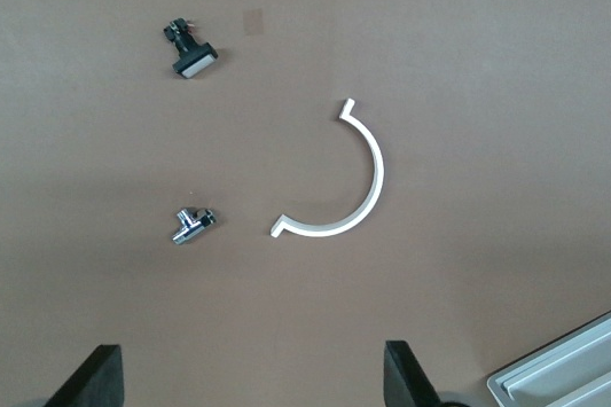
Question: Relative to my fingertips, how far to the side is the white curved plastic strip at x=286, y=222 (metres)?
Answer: Right: 0.013 m

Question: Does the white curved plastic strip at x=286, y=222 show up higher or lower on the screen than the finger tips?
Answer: Higher

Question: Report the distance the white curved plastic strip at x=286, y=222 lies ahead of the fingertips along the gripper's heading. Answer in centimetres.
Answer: 39.4 cm

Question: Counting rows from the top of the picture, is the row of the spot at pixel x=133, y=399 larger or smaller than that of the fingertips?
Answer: Larger

